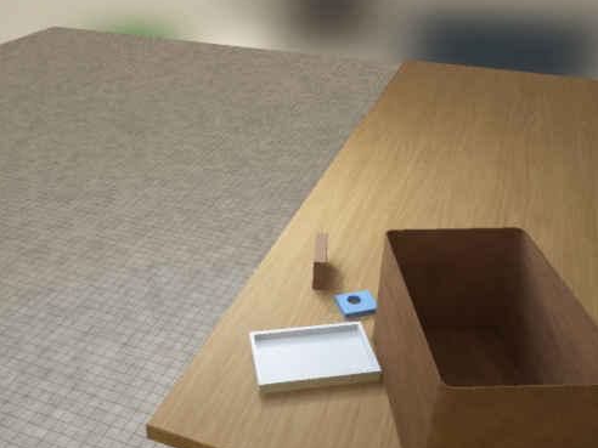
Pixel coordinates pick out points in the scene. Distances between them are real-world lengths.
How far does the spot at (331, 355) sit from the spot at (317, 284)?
Approximately 6.8 inches
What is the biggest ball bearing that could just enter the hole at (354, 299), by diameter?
Approximately 1.0 inches
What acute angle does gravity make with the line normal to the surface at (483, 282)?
Approximately 90°
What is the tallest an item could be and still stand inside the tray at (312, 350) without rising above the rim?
Approximately 0.5 inches
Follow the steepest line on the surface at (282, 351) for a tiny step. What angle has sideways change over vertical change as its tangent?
Approximately 90°
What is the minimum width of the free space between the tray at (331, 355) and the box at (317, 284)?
Approximately 4.5 inches
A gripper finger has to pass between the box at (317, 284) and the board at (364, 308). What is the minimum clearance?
Approximately 1.3 inches
